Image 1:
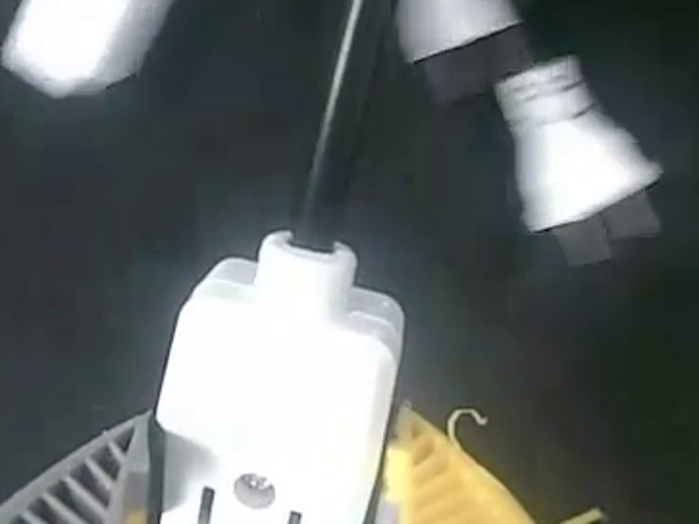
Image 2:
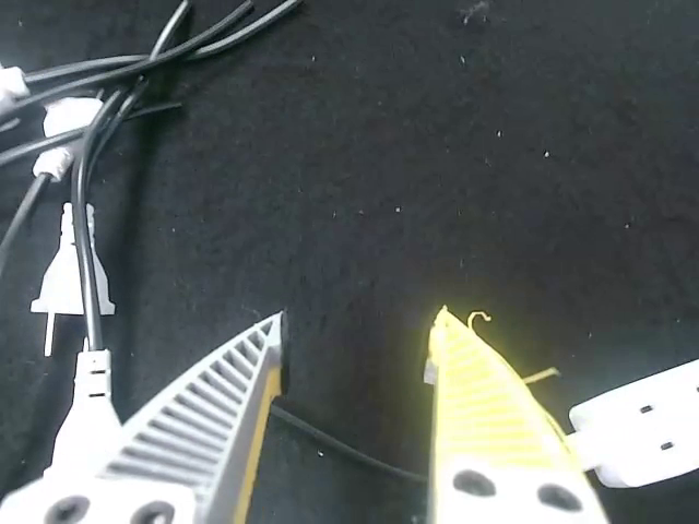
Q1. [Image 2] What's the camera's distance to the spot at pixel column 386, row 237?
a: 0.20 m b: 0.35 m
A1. a

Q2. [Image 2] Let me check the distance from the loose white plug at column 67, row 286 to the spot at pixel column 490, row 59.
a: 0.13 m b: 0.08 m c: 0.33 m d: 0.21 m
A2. d

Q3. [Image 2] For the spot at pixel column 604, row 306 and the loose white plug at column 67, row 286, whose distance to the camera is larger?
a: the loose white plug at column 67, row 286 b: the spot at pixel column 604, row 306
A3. b

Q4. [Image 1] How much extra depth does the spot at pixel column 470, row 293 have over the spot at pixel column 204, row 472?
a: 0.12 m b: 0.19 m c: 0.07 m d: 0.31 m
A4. a

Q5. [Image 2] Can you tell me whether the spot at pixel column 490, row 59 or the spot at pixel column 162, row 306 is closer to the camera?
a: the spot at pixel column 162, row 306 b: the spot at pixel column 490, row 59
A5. a

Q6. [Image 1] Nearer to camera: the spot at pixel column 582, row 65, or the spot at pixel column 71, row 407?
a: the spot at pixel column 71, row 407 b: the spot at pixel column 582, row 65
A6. b

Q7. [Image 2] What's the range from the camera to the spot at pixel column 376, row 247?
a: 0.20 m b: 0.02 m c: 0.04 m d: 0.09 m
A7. a

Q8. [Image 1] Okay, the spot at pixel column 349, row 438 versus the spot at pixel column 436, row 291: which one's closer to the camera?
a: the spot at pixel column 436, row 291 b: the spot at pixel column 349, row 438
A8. b

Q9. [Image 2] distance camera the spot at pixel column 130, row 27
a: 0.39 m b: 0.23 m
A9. b

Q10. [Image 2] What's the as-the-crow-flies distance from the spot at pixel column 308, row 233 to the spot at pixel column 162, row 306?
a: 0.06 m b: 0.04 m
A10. a

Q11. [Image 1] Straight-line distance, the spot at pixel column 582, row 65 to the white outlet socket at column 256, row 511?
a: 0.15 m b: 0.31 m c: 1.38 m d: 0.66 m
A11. a

